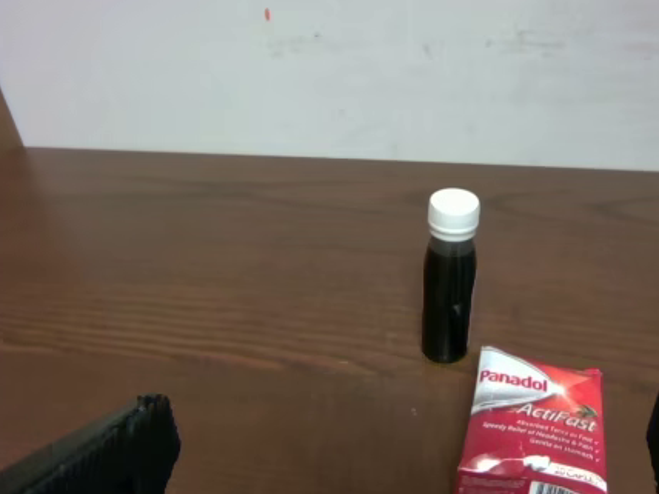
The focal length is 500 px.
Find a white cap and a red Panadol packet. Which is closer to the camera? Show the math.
White cap: pixel (453, 205), depth ≈ 28.7 cm
Red Panadol packet: pixel (531, 467), depth ≈ 23.2 cm
Depths: 23.2 < 28.7
Closer: red Panadol packet
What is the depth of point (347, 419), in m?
0.296
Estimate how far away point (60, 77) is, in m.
0.605
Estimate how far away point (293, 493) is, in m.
0.257
